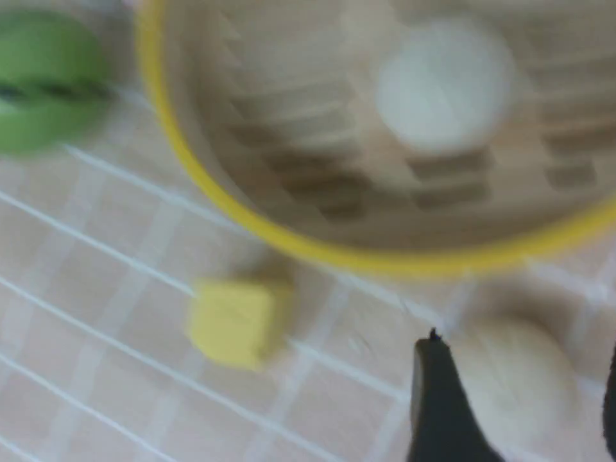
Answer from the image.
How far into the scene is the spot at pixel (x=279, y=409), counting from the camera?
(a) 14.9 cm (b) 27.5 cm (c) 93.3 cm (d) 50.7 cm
(b) 27.5 cm
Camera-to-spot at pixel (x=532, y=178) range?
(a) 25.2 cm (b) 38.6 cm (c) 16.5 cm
(a) 25.2 cm
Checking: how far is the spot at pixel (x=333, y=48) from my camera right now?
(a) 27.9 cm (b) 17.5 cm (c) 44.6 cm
(a) 27.9 cm
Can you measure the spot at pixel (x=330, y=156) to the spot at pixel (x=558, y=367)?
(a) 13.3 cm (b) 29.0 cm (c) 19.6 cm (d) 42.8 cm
(a) 13.3 cm
